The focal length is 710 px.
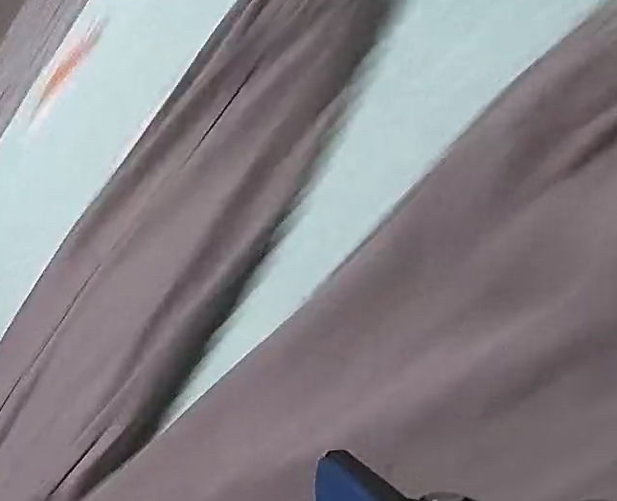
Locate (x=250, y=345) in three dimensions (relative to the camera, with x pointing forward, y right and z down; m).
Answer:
(0.257, -0.021, 0.034)

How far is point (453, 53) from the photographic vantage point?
247mm

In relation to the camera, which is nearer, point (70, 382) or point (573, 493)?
point (573, 493)

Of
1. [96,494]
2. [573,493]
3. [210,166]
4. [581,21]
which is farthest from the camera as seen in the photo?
[210,166]

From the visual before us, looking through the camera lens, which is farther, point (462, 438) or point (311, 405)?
point (311, 405)

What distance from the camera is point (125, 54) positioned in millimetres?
558

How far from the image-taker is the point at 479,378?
0.175 meters

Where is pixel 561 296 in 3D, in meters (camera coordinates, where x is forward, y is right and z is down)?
(0.170, 0.063, 0.010)

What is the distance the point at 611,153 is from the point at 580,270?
3.4cm

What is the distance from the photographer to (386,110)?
0.261 m

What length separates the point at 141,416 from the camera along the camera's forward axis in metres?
0.276

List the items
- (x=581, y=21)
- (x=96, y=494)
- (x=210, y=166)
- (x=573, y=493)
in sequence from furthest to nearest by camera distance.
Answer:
(x=210, y=166), (x=96, y=494), (x=581, y=21), (x=573, y=493)

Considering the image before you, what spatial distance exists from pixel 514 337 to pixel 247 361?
0.104m

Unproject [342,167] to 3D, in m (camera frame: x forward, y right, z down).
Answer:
(0.267, 0.013, -0.031)

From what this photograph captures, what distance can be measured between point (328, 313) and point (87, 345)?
0.549 feet

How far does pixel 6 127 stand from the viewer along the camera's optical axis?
2.750 ft

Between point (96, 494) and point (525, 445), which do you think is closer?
point (525, 445)

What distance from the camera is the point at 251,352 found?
248 millimetres

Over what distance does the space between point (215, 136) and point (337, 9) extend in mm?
86

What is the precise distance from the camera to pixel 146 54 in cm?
51.4

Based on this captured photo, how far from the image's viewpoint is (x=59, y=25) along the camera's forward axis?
0.881m

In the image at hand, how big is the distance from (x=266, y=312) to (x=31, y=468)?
0.526 ft

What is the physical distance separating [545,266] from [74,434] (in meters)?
0.224
